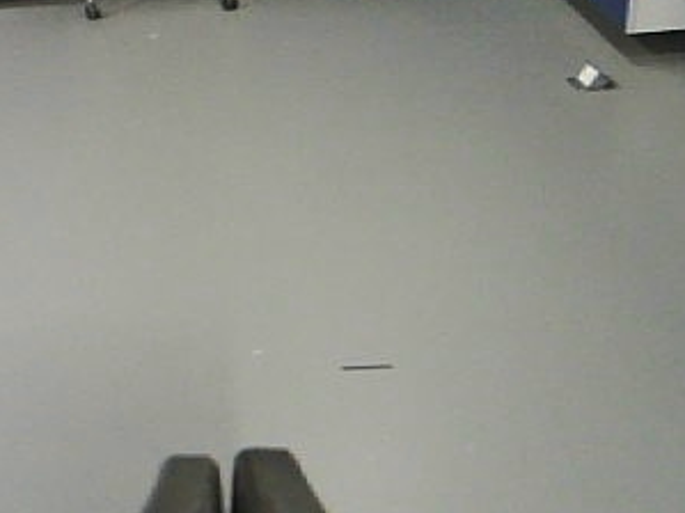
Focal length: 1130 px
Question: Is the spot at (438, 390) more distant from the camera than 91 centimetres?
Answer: Yes.

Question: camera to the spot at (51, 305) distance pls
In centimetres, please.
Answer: 216.7

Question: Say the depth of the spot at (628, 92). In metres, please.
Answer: 3.183

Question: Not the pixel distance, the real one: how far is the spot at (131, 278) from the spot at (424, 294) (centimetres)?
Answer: 58.8

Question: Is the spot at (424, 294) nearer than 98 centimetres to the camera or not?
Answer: No.

